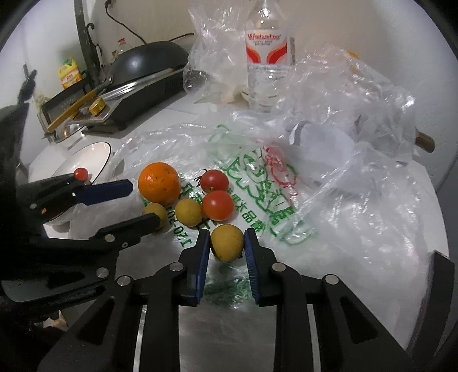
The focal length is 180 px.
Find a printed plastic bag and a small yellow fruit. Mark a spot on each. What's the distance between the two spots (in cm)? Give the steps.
Printed plastic bag: at (286, 183), depth ≈ 15.8 cm
Small yellow fruit: at (227, 242), depth ≈ 10.8 cm
Offset across the image ≈ 6.8 cm
Depth offset = 15.8 - 10.8 = 5.0 cm
Total distance = sqrt(offset across the image^2 + depth offset^2) = sqrt(6.8^2 + 5.0^2) = 8.4 cm
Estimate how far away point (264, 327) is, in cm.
9.0
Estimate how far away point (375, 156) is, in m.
0.106
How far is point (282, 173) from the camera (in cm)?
16.1
